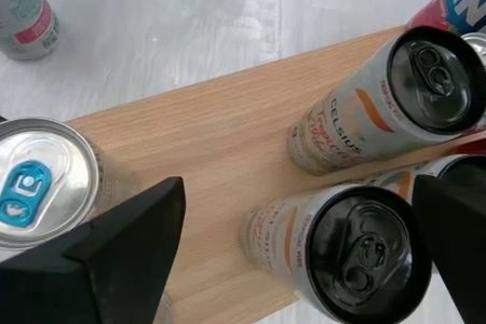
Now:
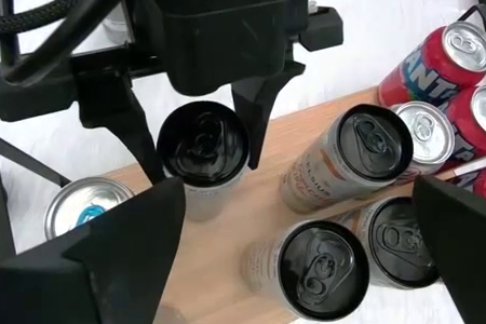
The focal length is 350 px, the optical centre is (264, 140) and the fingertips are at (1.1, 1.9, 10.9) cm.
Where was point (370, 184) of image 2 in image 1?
[429, 137]
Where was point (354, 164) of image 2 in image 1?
[410, 109]
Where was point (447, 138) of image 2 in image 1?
out of view
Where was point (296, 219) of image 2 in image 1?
[310, 182]
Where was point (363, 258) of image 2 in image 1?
[421, 241]
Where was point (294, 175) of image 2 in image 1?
[310, 127]
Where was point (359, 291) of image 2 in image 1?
[411, 285]
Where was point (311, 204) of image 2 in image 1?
[329, 164]
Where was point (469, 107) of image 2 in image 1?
out of view
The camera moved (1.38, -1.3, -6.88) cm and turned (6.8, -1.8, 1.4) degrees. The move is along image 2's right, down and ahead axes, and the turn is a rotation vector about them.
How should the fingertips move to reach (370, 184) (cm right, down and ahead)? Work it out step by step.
Match in image 1: (429, 137)
Lens distortion: small
With the camera's turn undone = (429, 137) rotated by (-6.8, 1.8, -1.4) degrees = (444, 175)
Parallax in x = 444 − 370 = 74 px
Pixels from centre = 444 − 264 = 180 px
Depth = (focal length × move right − pixels from centre × move ahead) ÷ parallax = (350 × 1.38 − 180 × (-6.88)) ÷ 74 = (483 − (-1238.4)) ÷ 74 = 1721.4 ÷ 74 = 23.3 cm
Right of the camera = (x − centre x) × depth ÷ focal length = (370 − 264) × 23.3 ÷ 350 = 7.1 cm
Down from the camera = (y − centre y) × depth ÷ focal length = (184 − 140) × 23.3 ÷ 350 = 2.9 cm
Offset = (right, down, depth) − fingertips = (7.1, 2.9, 23.3) − (1.1, 1.9, 10.9) = (6.0, 1.0, 12.4) cm
If I closed now, would that point be between the fingertips? no
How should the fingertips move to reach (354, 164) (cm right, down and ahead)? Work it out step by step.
Match in image 1: (410, 109)
Lens distortion: small
With the camera's turn undone = (410, 109) rotated by (-6.8, 1.8, -1.4) degrees = (422, 147)
Parallax in x = 422 − 354 = 68 px
Pixels from centre = 422 − 264 = 158 px
Depth = (focal length × move right − pixels from centre × move ahead) ÷ parallax = (350 × 1.38 − 158 × (-6.88)) ÷ 68 = (483 − (-1087.04)) ÷ 68 = 1570.04 ÷ 68 = 23.1 cm
Right of the camera = (x − centre x) × depth ÷ focal length = (354 − 264) × 23.1 ÷ 350 = 5.9 cm
Down from the camera = (y − centre y) × depth ÷ focal length = (164 − 140) × 23.1 ÷ 350 = 1.6 cm
Offset = (right, down, depth) − fingertips = (5.9, 1.6, 23.1) − (1.1, 1.9, 10.9) = (4.8, -0.3, 12.2) cm
If I closed now, would that point be between the fingertips? no
